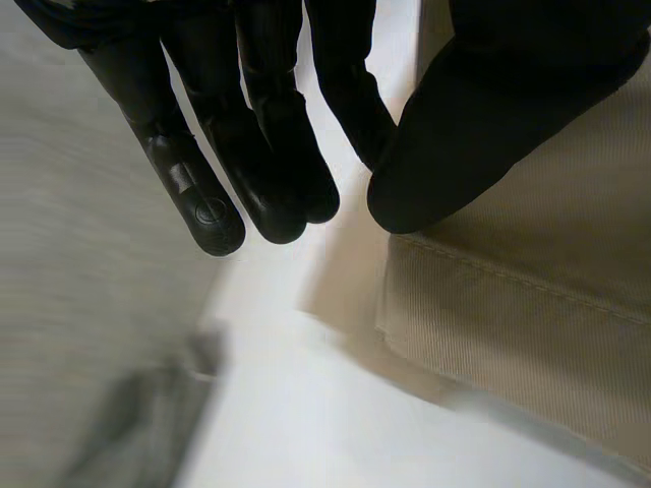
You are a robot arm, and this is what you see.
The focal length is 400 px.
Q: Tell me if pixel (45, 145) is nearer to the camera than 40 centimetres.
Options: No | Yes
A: No
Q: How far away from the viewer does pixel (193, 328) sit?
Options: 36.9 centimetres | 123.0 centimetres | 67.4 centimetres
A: 67.4 centimetres
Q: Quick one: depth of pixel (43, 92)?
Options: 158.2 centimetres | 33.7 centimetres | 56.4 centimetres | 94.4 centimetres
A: 56.4 centimetres
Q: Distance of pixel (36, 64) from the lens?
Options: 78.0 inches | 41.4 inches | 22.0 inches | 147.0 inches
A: 22.0 inches
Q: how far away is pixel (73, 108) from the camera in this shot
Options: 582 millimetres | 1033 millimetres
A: 582 millimetres
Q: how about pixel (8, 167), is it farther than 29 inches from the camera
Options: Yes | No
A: No
